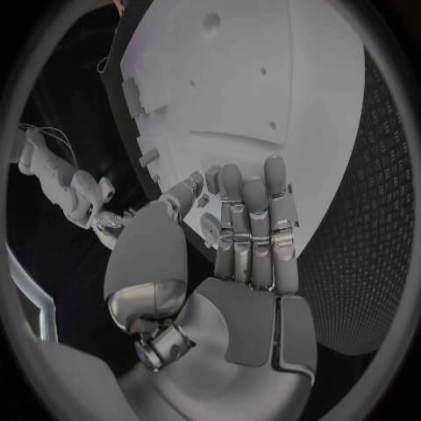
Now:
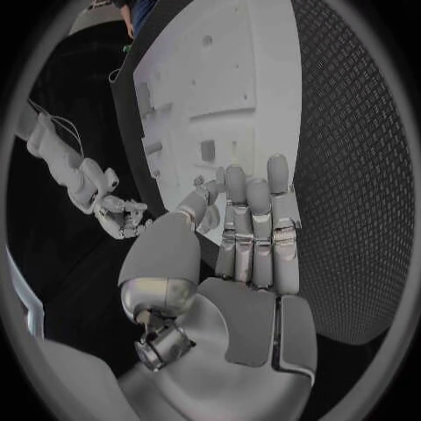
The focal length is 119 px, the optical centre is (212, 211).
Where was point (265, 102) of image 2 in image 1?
[302, 137]
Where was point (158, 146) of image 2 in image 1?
[154, 154]
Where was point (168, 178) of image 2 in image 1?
[169, 187]
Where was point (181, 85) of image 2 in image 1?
[177, 84]
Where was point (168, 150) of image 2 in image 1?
[167, 161]
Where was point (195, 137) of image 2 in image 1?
[198, 155]
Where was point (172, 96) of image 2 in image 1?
[166, 97]
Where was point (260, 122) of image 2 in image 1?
[289, 162]
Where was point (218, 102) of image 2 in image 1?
[231, 121]
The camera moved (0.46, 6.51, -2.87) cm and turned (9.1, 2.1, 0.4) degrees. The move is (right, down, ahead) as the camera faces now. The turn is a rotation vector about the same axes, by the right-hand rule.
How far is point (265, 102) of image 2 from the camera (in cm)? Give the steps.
Match in image 1: (302, 137)
Lens distortion: too large to triangulate
Estimated depth ≈ 10.5 cm
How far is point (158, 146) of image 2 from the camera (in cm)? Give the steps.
Match in image 1: (154, 154)
Lens distortion: too large to triangulate
Estimated depth ≈ 23.3 cm
